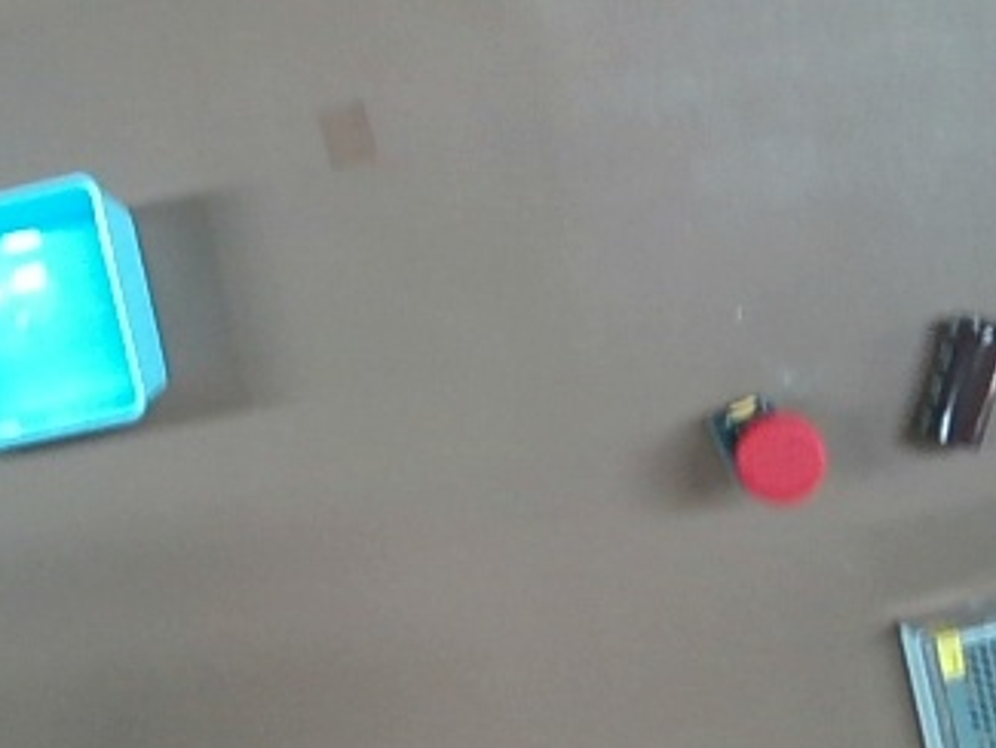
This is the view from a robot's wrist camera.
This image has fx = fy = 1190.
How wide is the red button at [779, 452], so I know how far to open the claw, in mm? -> 38 mm.
